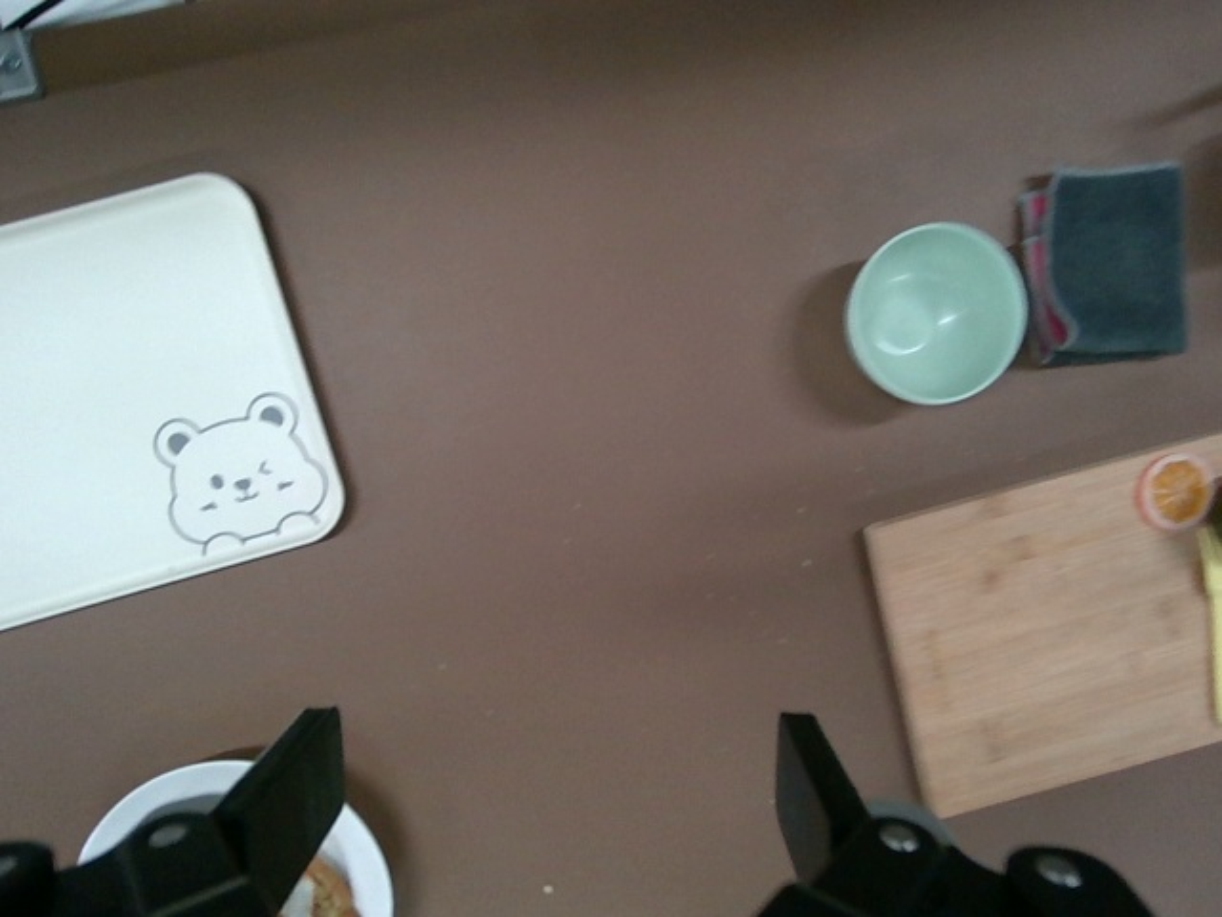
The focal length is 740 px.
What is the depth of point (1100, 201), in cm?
53.3
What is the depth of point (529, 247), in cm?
53.3
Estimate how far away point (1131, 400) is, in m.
0.56
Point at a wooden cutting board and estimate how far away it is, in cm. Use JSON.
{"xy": [1045, 619], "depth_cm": 55.8}
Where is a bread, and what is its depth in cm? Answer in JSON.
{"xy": [319, 889], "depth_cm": 52.8}
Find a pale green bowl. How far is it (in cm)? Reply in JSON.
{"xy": [936, 316], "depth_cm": 53.2}
